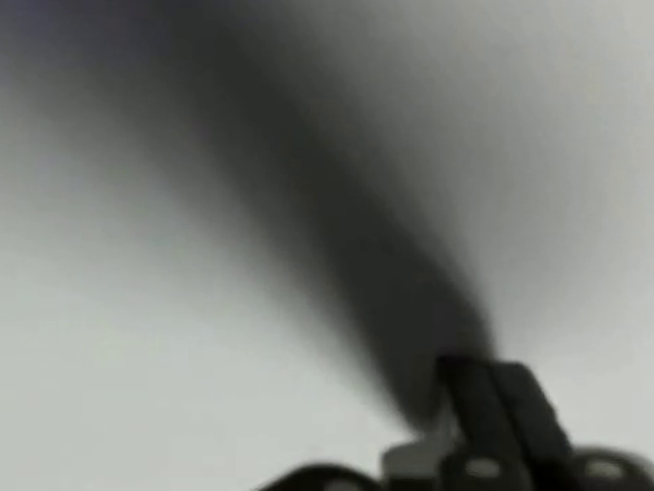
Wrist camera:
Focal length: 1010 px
> what is distance of the surface at 546,416 to the camera
14.9 cm, roughly.
> In this picture, how far from the camera is the surface at 458,435?
The camera is 14.4 cm from the surface at 458,435.
> The surface at 401,357 is how far from the camera?
That's 19.5 cm.
